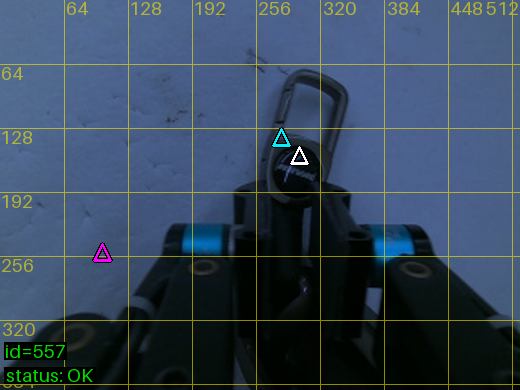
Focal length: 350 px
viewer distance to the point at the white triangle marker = 9.5 cm
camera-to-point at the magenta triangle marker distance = 10.4 cm
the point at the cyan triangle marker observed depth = 9.4 cm
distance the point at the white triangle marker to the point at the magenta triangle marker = 6.5 cm
